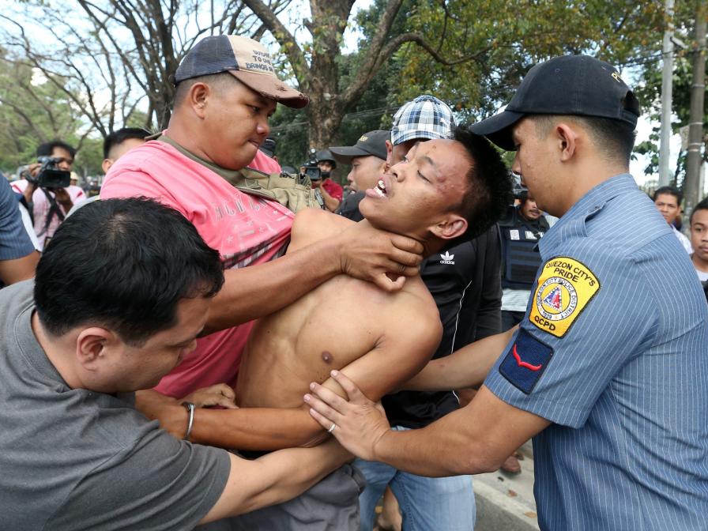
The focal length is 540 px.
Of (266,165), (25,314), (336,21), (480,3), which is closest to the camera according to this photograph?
(25,314)

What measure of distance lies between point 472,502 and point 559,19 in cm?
923

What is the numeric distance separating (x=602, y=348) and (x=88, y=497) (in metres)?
1.25

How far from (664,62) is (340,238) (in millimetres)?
11690

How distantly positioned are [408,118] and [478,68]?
9819 millimetres

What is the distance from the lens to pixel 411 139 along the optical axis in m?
2.71

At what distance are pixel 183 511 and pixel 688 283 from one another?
4.66 ft

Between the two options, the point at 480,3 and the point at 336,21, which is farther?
the point at 480,3

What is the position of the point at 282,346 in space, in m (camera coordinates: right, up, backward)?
(-0.24, -0.28, -1.86)

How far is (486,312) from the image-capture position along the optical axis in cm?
308

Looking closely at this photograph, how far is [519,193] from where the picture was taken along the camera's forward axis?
4716 millimetres

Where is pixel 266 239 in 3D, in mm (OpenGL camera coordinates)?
(-309, 91, -1917)

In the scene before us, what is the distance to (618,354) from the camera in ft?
4.41

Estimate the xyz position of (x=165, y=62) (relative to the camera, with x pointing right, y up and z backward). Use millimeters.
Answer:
(-4189, 4521, -12022)

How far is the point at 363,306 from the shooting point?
6.03 feet

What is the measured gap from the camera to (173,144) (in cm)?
196

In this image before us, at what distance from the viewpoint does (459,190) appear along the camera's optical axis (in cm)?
196

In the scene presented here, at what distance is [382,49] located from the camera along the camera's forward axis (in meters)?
8.73

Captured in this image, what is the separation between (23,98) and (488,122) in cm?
3239

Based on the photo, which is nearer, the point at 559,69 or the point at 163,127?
the point at 559,69

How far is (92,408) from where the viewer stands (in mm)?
1272

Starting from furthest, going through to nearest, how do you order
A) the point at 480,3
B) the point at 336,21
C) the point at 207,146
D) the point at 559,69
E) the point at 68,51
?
the point at 68,51
the point at 480,3
the point at 336,21
the point at 207,146
the point at 559,69

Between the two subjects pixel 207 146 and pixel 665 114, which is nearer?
pixel 207 146
